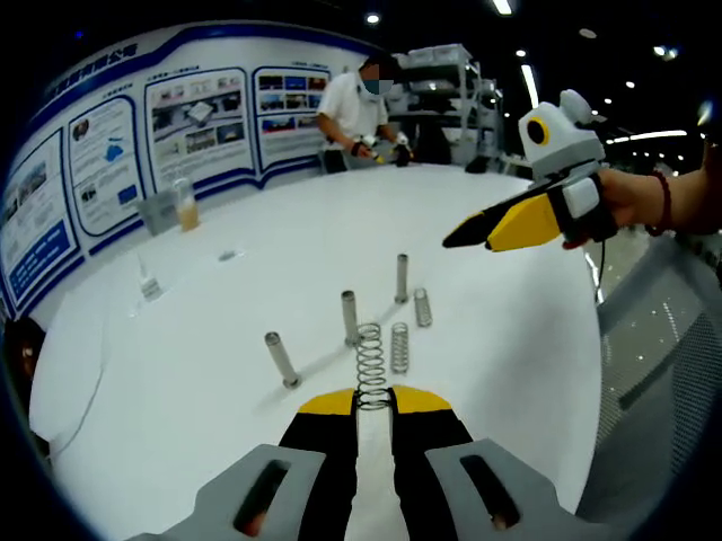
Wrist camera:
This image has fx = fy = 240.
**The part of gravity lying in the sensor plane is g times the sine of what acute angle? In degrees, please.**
59

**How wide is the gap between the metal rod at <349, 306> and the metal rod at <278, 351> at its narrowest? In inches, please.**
2.3

